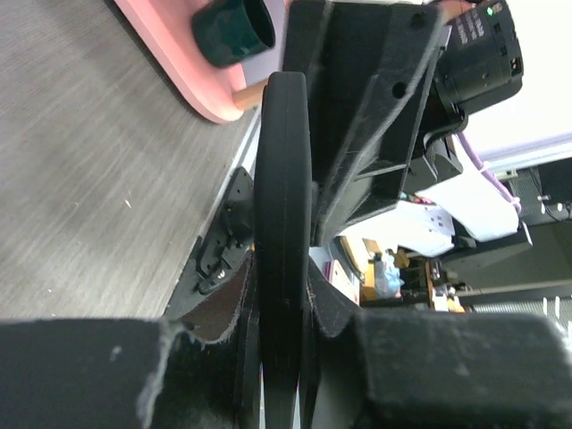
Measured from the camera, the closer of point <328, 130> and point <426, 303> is point <328, 130>.
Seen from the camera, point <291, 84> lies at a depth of 3.8 inches.
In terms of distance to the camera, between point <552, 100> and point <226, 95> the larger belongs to point <552, 100>.
